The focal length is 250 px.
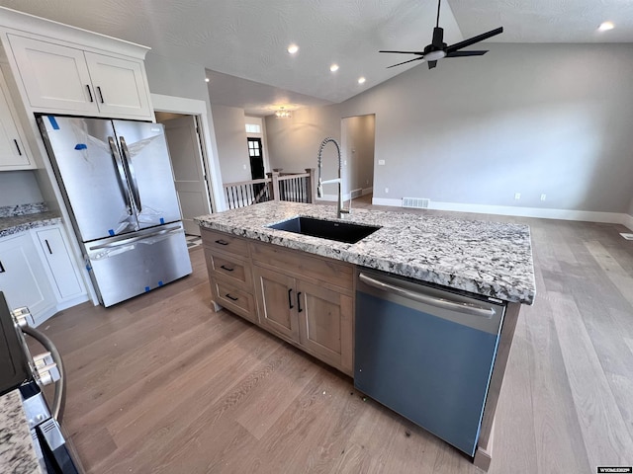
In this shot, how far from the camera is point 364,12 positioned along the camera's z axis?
318 cm

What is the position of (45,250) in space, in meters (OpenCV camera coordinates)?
(-2.49, 0.12, 2.30)

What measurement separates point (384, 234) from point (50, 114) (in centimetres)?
284

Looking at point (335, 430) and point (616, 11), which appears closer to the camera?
point (335, 430)

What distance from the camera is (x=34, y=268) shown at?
7.33 feet

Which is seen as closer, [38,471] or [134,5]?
[38,471]

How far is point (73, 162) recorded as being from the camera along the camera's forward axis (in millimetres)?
2127

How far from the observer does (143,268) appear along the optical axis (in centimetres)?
267

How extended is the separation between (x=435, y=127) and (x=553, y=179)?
244 cm

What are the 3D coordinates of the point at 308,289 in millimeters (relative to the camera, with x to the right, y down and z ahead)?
(-51, 320, 1516)

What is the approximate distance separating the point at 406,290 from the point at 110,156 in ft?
9.03

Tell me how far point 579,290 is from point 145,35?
520 centimetres

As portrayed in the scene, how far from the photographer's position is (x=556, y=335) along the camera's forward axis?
1.96 meters

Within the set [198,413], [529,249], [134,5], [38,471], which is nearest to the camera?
[38,471]

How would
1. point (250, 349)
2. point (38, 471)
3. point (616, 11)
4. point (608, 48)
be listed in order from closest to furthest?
point (38, 471)
point (250, 349)
point (616, 11)
point (608, 48)

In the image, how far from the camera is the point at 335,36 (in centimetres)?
354

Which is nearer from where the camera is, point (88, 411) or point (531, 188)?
point (88, 411)

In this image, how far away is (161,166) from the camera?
265 cm

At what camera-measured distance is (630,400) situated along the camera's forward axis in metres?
1.43

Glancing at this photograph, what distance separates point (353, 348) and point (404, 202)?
5550mm

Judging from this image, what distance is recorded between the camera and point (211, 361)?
5.93 ft

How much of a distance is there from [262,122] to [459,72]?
233 inches

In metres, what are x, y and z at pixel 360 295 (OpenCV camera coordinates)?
(0.22, 0.30, 1.27)
